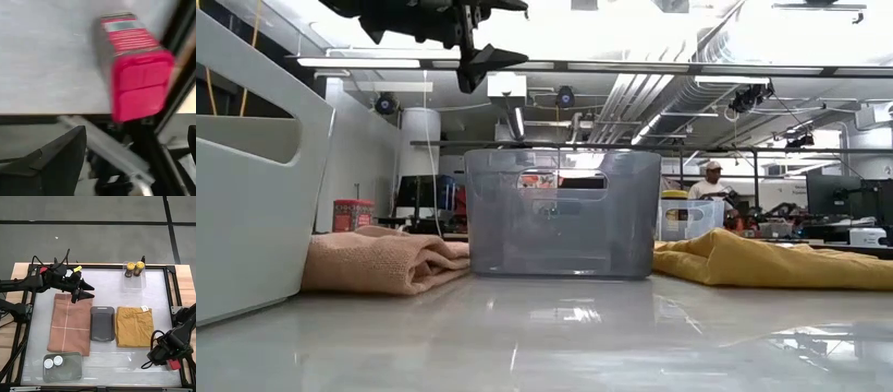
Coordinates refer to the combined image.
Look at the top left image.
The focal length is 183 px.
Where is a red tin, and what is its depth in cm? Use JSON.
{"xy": [132, 62], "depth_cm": 13.3}
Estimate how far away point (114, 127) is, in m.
0.29
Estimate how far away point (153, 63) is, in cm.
13.6
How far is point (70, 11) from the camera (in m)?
0.17
